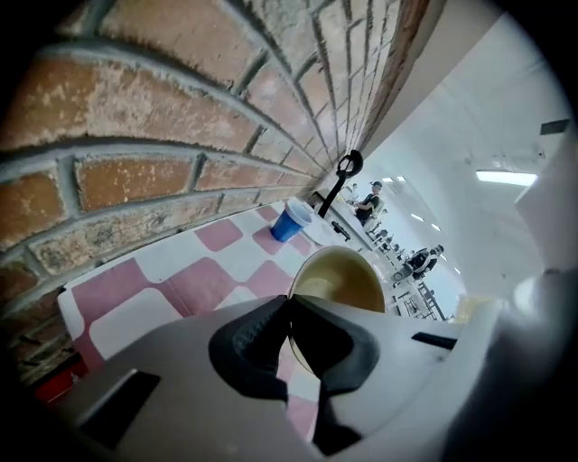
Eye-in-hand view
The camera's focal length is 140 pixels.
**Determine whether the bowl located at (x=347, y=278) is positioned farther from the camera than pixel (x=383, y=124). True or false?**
false

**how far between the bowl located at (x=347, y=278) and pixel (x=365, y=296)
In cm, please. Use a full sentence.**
A string stretched from the bowl located at (x=347, y=278) to pixel (x=365, y=296) would measure 3.3 cm.

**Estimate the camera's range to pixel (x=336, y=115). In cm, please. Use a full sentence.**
From the viewpoint of this photo, pixel (x=336, y=115) is 27.5 cm away.

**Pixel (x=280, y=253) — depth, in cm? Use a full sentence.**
The distance from the camera to pixel (x=280, y=253) is 30.6 cm.

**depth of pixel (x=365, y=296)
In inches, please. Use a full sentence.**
Along the camera's viewing axis, pixel (x=365, y=296) is 5.4 in out.

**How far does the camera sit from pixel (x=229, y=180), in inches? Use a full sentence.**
The estimated depth of pixel (x=229, y=180) from the camera is 7.8 in.

